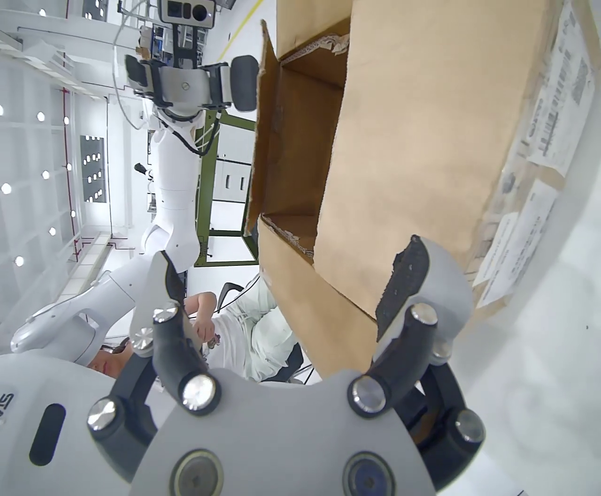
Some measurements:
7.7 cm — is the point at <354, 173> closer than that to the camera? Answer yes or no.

No

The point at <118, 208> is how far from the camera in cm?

About 603.8 cm

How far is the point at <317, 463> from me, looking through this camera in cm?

About 4.6 cm

